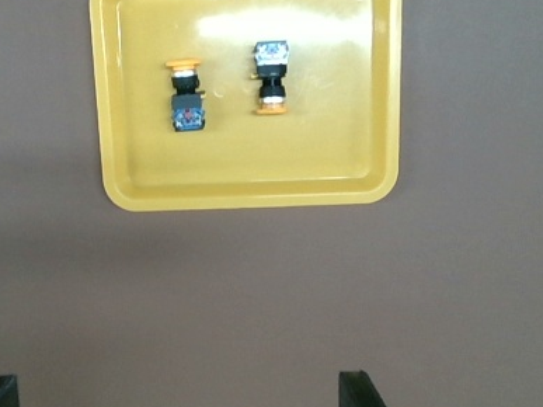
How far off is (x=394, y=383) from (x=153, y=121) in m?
0.444

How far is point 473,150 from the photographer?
65.1 centimetres

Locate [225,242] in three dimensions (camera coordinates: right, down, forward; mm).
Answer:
(-57, 46, 653)

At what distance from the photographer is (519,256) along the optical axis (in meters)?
0.684

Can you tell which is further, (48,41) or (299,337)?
(299,337)

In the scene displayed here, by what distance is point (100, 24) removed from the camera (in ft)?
1.857

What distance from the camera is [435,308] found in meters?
0.691

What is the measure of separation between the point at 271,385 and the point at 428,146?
0.351 meters

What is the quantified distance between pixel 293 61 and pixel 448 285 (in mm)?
329

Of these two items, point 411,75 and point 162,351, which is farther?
point 162,351

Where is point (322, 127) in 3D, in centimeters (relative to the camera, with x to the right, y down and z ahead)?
(5.7, -8.9, 63.3)

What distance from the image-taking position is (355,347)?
695 millimetres

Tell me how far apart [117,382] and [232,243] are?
23.6 centimetres

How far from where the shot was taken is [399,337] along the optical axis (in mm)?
697

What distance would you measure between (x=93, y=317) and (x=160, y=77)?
0.307m

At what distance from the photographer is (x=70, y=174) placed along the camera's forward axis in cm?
62.2

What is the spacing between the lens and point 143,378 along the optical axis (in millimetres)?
684

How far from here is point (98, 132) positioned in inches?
24.17

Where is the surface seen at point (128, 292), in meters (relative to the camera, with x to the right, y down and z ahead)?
(-0.177, 0.109, 0.658)

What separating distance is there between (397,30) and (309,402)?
46.2cm

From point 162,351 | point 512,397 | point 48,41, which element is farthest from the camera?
point 512,397

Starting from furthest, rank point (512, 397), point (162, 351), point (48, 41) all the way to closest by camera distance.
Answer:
point (512, 397) > point (162, 351) > point (48, 41)
